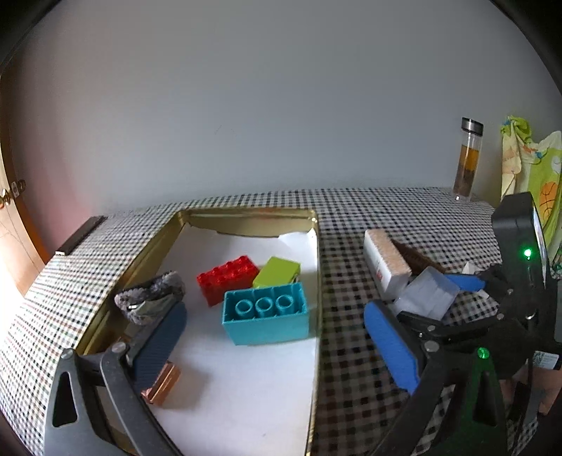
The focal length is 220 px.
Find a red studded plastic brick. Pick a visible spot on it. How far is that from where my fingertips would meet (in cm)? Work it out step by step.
Where the fingertips would meet: pixel (275, 294), depth: about 13.1 cm
Red studded plastic brick: pixel (237, 274), depth: about 20.9 cm
Ahead = object depth - fingertip depth = 20.9 - 13.1 = 7.8 cm
Right of the fingertips: about -3.8 cm
Down from the fingertips: about 0.1 cm
Distance = sqrt(ahead^2 + right^2 + down^2) = sqrt(7.8^2 + (-3.8)^2 + 0.1^2) = 8.7 cm
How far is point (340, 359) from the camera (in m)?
0.15
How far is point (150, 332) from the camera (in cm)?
7.0
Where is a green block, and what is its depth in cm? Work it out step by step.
Pixel: (280, 271)
Edges: (259, 272), (300, 269)
Size in pixels = sqrt((300 - 259)^2 + (272 - 269)^2) = 41 px
Physical size: about 3.8 cm
Distance = focal length * physical size / size in pixels = 220 * 3.8 / 41 = 20.4 cm
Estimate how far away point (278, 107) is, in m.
0.35
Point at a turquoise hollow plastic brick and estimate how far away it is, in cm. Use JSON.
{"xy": [281, 304], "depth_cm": 16.0}
